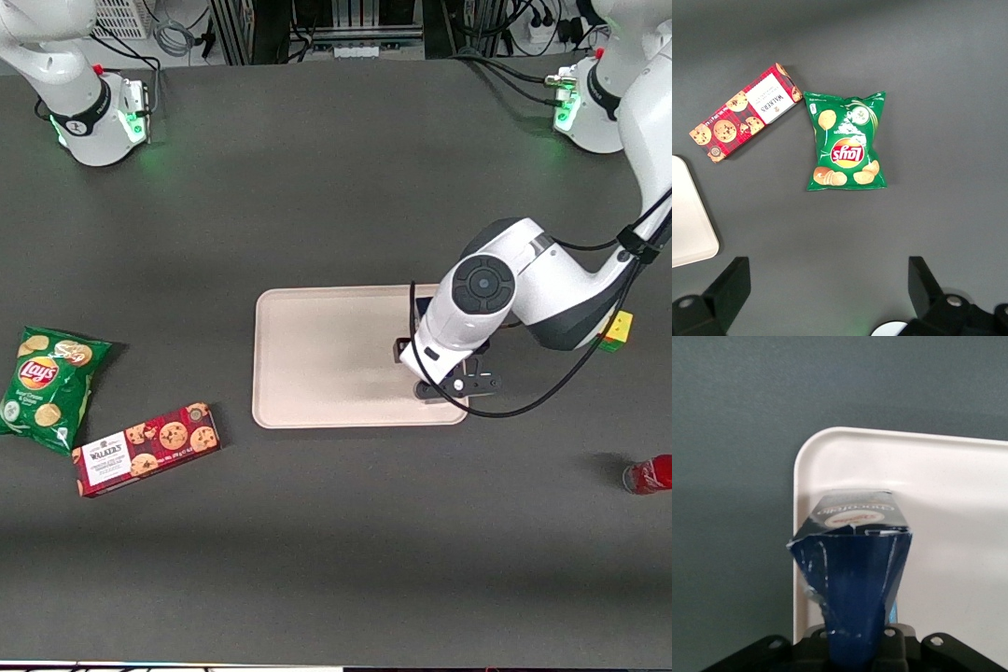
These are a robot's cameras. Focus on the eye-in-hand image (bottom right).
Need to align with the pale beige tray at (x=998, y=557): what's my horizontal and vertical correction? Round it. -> 4in right and 0in up
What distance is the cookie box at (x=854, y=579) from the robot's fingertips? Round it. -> 3in
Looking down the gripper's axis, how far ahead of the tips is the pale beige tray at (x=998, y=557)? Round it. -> 2in
